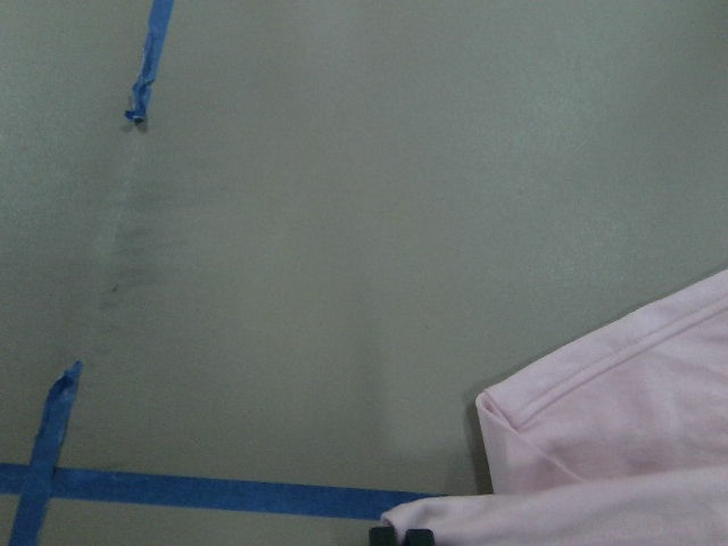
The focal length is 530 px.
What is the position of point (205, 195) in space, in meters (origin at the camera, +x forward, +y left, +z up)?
(0.227, 0.068, 0.035)

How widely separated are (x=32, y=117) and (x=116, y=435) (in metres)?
0.148

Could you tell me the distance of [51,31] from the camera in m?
0.253

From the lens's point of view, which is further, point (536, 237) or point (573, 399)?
point (536, 237)

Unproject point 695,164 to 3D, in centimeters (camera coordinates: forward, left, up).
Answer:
(24.6, -15.4, 5.2)

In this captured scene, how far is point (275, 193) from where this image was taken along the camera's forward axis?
0.750 ft

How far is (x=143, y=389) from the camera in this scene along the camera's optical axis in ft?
0.648

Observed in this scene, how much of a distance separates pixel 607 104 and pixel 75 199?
0.810 ft

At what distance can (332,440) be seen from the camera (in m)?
0.195

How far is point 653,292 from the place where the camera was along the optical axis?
22.2cm

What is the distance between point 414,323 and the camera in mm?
212

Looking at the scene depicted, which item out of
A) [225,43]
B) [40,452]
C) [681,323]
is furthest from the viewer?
[225,43]

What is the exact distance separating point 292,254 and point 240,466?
8.4 centimetres

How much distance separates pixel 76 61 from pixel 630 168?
26.2 centimetres

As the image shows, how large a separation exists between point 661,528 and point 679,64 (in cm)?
21.9

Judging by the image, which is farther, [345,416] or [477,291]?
[477,291]

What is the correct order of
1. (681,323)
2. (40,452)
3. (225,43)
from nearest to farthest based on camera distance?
(40,452) < (681,323) < (225,43)

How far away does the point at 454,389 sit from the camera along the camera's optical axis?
20.4 cm

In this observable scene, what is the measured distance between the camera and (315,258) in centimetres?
21.9

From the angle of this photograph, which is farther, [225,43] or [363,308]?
[225,43]

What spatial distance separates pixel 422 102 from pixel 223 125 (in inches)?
3.65

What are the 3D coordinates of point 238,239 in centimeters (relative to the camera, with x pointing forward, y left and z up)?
(22.1, 5.3, 1.5)

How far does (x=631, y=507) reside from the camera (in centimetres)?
18.5
